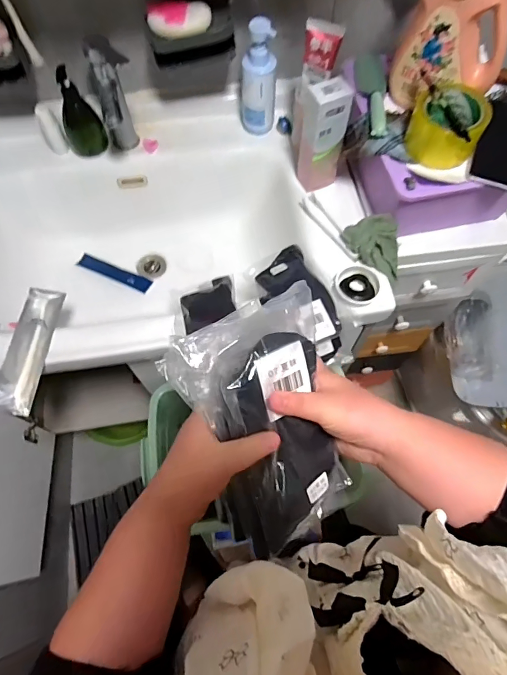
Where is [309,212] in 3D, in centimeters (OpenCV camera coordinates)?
(9.7, -21.5, 71.0)

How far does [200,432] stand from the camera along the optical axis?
0.333 meters

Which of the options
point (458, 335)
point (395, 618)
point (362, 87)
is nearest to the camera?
point (395, 618)

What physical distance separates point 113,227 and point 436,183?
600 mm

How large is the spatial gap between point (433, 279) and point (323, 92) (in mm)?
402

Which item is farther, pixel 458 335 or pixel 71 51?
pixel 458 335

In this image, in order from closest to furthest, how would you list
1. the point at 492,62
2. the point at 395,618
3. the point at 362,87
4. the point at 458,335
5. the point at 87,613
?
the point at 395,618 < the point at 87,613 < the point at 492,62 < the point at 362,87 < the point at 458,335

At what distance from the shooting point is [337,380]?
36.9 centimetres

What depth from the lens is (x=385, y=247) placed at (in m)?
0.659

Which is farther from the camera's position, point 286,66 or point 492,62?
point 286,66

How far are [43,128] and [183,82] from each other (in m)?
0.270

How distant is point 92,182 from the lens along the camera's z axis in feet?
2.621

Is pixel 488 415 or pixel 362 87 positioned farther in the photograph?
pixel 488 415

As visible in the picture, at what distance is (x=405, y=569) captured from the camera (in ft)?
0.816

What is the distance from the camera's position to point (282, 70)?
802mm

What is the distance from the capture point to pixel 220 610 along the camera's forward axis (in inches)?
11.82

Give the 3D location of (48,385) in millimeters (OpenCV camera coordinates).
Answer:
(-522, 123, 1053)

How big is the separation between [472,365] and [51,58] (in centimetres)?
100.5

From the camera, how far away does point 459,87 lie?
0.591 meters

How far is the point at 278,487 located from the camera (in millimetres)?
330

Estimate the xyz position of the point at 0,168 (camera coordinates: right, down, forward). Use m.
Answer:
(-0.467, -0.311, 0.760)

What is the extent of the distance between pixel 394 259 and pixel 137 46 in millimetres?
591

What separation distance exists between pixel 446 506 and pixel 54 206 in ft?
2.670
